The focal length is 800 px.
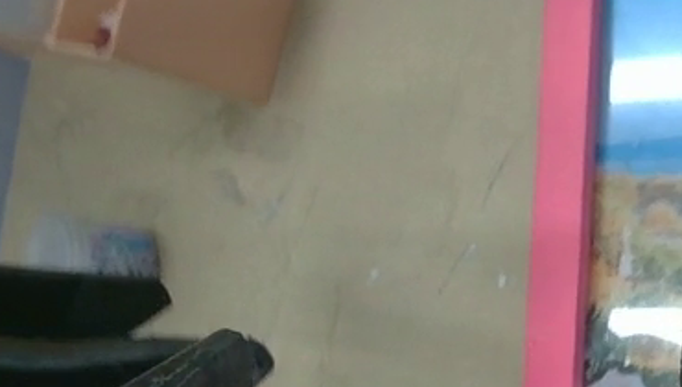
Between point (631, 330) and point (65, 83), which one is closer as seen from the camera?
point (631, 330)

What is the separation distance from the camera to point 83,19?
1.430ft

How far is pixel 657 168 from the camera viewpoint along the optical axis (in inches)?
10.34

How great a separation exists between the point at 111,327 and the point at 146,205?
19.3 cm

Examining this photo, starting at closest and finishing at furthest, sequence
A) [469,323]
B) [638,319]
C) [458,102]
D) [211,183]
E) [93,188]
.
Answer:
[638,319], [469,323], [458,102], [211,183], [93,188]

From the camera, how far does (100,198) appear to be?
22.09 inches

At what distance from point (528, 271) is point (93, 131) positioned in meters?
0.375

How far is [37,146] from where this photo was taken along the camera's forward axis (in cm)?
64.4

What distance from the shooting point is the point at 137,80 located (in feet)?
1.808

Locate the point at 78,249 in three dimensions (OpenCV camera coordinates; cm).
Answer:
(-14.2, 3.2, 46.9)

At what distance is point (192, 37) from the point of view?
1.346 ft

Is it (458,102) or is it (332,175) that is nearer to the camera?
(458,102)

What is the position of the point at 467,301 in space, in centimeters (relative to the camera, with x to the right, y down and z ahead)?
(5.2, 4.4, 32.3)

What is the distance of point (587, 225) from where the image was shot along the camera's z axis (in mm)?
273

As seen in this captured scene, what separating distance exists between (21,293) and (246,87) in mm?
166

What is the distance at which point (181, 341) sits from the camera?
0.841ft

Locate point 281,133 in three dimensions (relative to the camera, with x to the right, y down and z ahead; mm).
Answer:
(-29, -30, 433)

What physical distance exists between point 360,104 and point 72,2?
15.5cm

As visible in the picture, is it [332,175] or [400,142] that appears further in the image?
[332,175]

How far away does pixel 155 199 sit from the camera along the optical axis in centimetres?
51.2

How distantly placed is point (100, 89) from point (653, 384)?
44.8 cm

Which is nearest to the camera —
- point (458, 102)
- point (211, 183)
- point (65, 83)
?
point (458, 102)

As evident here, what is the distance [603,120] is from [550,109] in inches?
0.78
